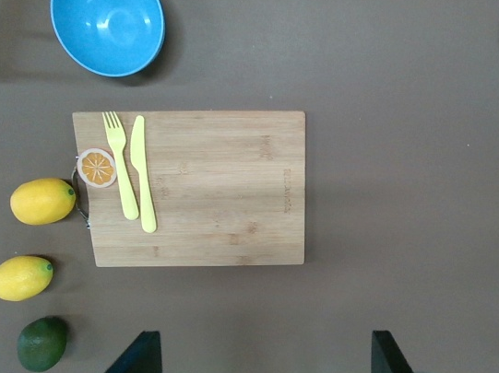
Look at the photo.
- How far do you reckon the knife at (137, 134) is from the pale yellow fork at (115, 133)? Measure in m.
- 0.030 m
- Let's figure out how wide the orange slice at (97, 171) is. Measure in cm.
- 5.6 cm
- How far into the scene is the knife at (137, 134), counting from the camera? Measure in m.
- 0.508 m
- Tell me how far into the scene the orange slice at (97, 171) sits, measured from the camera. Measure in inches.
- 20.4 in
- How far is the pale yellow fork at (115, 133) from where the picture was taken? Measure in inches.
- 19.8 in
